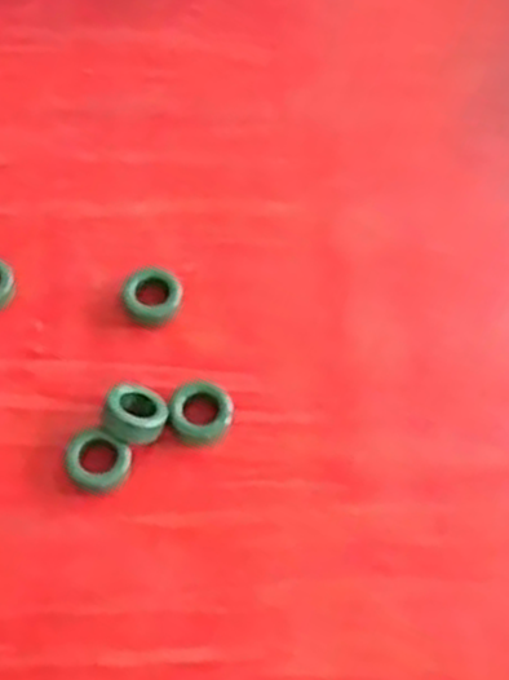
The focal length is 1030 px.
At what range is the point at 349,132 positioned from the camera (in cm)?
60.8

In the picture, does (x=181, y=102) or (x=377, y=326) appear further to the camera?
(x=181, y=102)

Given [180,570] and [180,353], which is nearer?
[180,570]

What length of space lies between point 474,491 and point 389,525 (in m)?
0.046

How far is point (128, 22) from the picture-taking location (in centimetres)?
64.4

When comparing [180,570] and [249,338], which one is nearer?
[180,570]

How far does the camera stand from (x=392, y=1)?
2.204 feet

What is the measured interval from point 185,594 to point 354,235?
8.59 inches

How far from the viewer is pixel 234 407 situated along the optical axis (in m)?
0.509

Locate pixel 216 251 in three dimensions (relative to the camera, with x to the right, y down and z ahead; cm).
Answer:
(-2.1, -4.8, 56.0)

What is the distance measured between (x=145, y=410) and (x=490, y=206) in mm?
231

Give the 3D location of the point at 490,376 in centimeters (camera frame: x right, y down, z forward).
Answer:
(11.8, 1.8, 53.4)

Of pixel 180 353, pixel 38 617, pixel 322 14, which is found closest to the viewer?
pixel 38 617

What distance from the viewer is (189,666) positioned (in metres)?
0.452

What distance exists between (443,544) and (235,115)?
0.907 ft

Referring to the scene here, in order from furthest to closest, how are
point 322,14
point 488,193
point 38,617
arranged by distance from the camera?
point 322,14 > point 488,193 > point 38,617

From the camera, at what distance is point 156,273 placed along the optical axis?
54.0 centimetres

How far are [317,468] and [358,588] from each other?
59 millimetres

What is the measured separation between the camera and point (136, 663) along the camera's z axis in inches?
17.73

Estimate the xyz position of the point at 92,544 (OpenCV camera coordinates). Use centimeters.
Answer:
(-7.5, 9.4, 47.3)

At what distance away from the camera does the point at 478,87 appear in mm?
633

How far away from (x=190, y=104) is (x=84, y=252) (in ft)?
0.392

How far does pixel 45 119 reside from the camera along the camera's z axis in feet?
1.944
